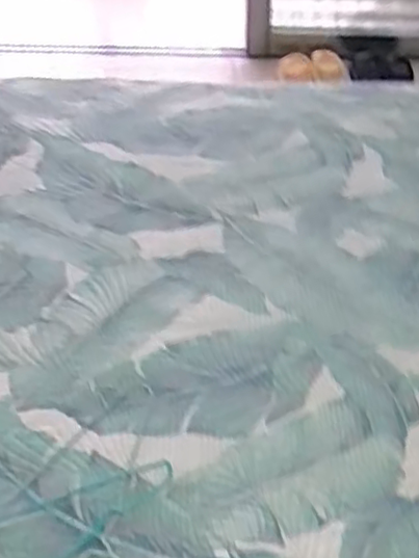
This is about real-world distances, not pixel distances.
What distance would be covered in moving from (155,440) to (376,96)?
2.900ft

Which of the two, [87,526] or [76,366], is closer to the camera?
[87,526]

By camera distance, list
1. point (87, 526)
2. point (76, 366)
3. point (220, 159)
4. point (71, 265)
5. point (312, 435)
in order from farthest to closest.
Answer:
point (220, 159) → point (71, 265) → point (76, 366) → point (312, 435) → point (87, 526)

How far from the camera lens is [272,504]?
2.328 feet

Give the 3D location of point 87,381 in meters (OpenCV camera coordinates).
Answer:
(-0.154, 0.133, 0.834)

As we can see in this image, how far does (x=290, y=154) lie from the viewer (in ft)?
3.845

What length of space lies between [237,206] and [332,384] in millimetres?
377

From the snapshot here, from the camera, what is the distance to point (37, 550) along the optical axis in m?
0.677

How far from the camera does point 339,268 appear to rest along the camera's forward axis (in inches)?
38.26

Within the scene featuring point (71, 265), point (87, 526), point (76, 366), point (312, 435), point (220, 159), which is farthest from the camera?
point (220, 159)

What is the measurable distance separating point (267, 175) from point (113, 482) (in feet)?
2.018

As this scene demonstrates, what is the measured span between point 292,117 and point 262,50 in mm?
1166

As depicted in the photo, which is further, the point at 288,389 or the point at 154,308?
the point at 154,308

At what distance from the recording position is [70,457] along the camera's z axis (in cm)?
76.2

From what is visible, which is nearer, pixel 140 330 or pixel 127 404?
pixel 127 404

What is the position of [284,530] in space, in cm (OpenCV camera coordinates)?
(8.3, 28.1, 68.7)

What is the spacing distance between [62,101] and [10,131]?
119mm

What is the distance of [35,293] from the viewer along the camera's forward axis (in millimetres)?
951

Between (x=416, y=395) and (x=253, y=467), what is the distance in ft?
0.774

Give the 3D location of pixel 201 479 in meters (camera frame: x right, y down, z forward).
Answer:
(-0.011, 0.235, 0.737)

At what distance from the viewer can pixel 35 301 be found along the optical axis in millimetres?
937

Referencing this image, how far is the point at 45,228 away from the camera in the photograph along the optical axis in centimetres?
105.2

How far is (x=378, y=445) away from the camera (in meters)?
0.756
